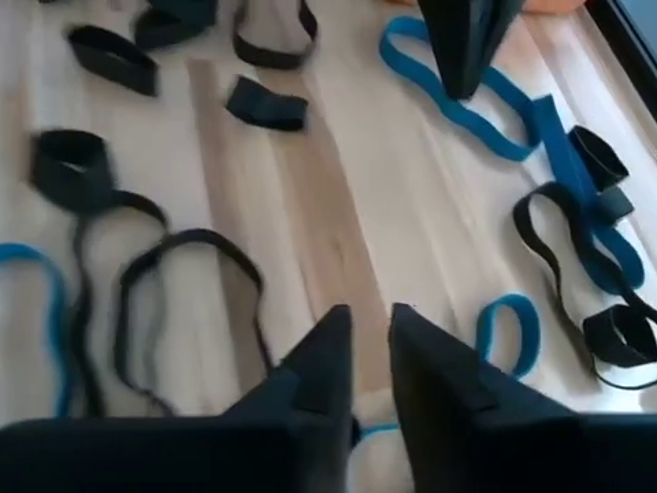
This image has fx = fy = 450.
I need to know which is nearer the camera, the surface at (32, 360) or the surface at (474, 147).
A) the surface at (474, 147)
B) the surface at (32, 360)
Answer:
B
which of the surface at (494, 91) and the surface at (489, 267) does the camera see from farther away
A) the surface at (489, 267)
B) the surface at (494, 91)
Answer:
B
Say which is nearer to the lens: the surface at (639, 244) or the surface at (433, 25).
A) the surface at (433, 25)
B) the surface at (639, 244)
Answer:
A
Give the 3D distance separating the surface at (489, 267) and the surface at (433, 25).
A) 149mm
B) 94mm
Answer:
A
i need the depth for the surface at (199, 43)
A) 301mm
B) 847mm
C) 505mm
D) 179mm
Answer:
A
